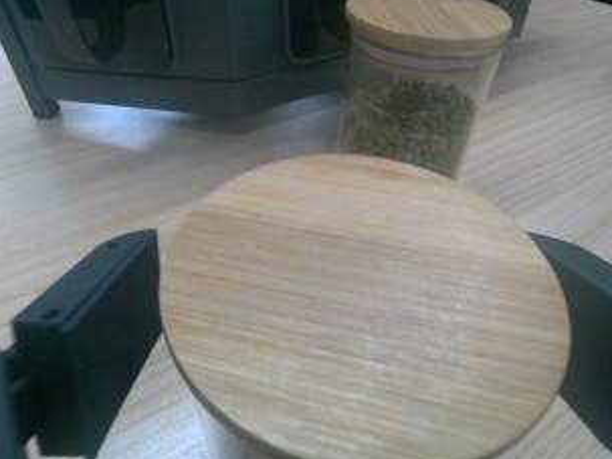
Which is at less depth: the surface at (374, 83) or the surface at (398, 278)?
the surface at (398, 278)
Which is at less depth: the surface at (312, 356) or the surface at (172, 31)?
the surface at (312, 356)
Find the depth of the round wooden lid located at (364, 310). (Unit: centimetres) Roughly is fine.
about 7 centimeters
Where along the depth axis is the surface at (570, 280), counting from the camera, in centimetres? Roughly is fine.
about 8 centimeters
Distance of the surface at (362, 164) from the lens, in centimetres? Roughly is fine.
about 9 centimeters
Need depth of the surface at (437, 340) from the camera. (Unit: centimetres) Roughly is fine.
about 7 centimeters
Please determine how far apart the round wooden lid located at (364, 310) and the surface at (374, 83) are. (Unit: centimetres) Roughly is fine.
about 13 centimeters
